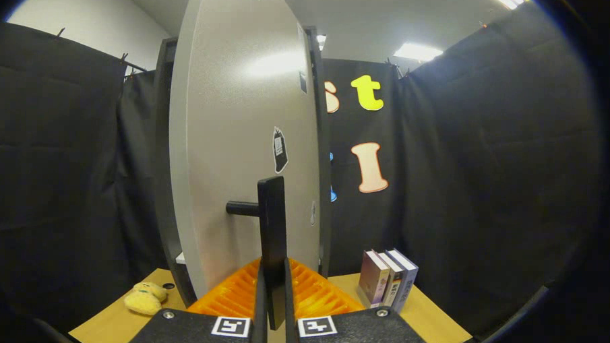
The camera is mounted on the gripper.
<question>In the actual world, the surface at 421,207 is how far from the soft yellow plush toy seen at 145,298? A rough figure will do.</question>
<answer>1461mm</answer>
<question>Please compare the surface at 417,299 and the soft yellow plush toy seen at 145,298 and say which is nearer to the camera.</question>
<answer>the soft yellow plush toy seen at 145,298</answer>
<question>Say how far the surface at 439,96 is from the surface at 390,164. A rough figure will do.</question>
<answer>616mm</answer>
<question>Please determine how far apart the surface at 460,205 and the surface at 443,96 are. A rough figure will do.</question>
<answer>730mm</answer>
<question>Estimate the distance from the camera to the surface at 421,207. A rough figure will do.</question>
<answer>1242mm</answer>
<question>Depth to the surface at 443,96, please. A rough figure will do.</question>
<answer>1083mm</answer>
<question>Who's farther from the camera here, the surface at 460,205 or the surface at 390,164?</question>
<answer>the surface at 390,164</answer>
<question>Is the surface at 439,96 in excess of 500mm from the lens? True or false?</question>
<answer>true</answer>
